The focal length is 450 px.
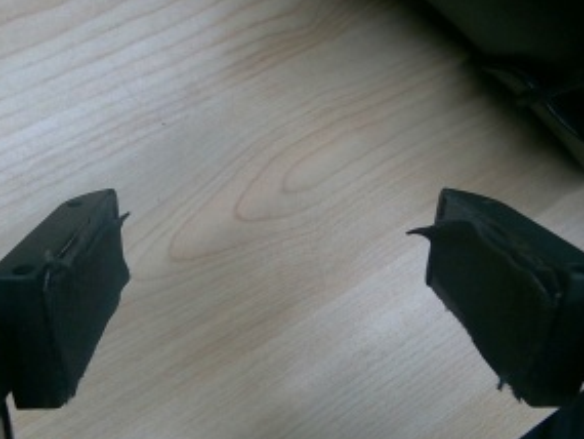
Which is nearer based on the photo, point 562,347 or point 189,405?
point 562,347

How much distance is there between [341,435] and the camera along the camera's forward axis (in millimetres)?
168

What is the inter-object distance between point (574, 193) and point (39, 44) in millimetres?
230

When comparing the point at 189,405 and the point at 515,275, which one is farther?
the point at 189,405

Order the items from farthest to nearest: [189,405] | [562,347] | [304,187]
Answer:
[304,187]
[189,405]
[562,347]

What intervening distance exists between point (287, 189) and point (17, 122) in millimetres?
108

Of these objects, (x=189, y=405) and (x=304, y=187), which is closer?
(x=189, y=405)

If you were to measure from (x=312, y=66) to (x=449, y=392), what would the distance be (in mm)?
141

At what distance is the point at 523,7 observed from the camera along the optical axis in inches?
5.88

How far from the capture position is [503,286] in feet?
0.274

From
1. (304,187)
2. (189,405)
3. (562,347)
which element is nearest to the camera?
(562,347)

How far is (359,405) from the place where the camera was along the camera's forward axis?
0.171 m

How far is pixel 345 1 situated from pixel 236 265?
12.2 cm

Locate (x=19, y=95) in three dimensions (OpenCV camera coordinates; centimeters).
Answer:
(-10.6, -4.9, 16.3)

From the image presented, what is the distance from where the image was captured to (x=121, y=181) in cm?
16.6

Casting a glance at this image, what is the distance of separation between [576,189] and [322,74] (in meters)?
0.119

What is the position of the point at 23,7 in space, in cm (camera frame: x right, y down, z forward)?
(-10.8, -8.6, 16.8)

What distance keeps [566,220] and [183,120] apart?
16.5cm

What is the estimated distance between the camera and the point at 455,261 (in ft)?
0.325

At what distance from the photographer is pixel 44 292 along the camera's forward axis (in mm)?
66

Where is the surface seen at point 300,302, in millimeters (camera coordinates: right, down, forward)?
(3, 32, 172)

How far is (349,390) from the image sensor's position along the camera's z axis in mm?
171

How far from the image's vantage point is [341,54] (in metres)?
0.191
